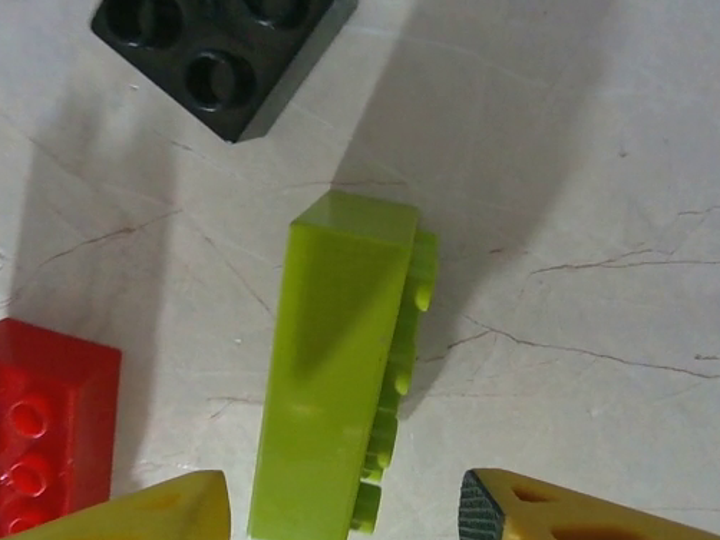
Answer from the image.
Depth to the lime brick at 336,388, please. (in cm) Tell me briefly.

About 9.3 centimetres.

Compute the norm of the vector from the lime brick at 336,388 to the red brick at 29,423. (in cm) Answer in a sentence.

They're about 7.3 centimetres apart.

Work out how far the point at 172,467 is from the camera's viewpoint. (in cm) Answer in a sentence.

Its depth is about 14.2 centimetres.

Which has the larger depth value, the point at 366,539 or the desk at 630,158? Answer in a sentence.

The point at 366,539, it's more distant.

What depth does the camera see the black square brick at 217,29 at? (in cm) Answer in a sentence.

I'd estimate 9.1 centimetres.

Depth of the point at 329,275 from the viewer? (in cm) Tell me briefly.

About 8.8 centimetres.

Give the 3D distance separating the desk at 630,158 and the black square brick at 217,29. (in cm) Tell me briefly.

About 7.7 centimetres apart.

